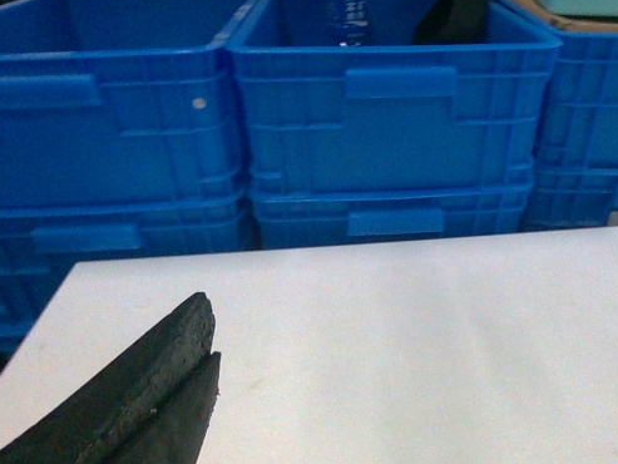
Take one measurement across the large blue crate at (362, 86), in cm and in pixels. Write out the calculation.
Physical span: about 28.9 cm
Opposite edges: (240, 89), (544, 83)
Span in pixels = sqrt((544 - 240)^2 + (89 - 83)^2) = 304 px
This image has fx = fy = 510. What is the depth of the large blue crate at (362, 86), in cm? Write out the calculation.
Depth = focal length * physical span / span in pixels = 510 * 28.9 / 304 = 48.5 cm
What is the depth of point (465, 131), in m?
0.509
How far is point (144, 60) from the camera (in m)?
0.430
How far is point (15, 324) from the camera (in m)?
0.574
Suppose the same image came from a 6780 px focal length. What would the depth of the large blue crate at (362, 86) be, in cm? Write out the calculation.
Depth = focal length * physical span / span in pixels = 6780 * 28.9 / 304 = 644.5 cm
